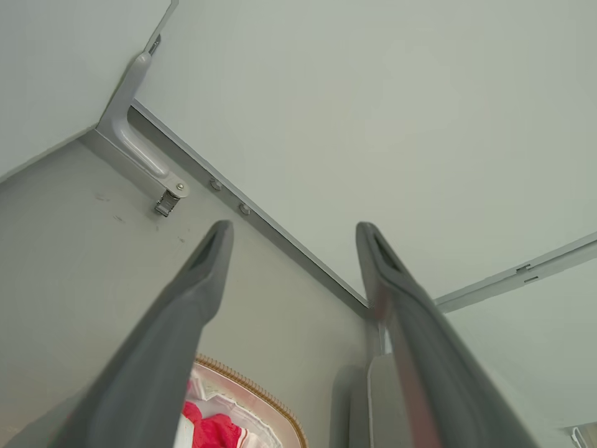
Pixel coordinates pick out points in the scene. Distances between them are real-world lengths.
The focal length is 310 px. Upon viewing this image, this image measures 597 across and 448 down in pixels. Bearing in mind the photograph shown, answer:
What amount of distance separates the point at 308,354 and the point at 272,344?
11.7cm

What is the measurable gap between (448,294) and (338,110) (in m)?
0.611

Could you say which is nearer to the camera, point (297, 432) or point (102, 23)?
point (102, 23)

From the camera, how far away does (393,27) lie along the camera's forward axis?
492mm

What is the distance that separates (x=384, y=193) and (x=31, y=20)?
25.04 inches

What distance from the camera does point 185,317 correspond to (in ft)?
0.235

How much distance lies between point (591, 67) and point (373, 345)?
33.33 inches

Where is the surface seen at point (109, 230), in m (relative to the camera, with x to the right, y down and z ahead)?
(-0.346, 0.012, 0.541)

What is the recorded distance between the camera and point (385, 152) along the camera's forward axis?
632 mm

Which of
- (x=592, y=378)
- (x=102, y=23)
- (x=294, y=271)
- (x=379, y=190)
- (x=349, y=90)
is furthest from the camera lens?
(x=592, y=378)

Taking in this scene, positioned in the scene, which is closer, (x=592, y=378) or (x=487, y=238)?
(x=487, y=238)

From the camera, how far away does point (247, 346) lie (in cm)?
63.8

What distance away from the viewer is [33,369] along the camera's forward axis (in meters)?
0.375

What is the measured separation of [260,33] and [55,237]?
491 millimetres

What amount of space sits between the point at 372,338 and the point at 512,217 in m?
0.546

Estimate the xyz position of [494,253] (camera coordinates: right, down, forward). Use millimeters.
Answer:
(484, 72, 762)

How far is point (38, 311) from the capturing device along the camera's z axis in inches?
16.06

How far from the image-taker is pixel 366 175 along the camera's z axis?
2.203ft

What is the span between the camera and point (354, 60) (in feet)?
1.742

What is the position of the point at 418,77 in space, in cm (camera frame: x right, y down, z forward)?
(21.5, -26.2, 53.6)

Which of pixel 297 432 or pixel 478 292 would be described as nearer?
pixel 297 432

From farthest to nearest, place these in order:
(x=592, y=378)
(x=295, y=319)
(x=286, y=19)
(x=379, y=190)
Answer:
(x=592, y=378), (x=295, y=319), (x=379, y=190), (x=286, y=19)

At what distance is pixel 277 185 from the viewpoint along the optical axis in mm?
719
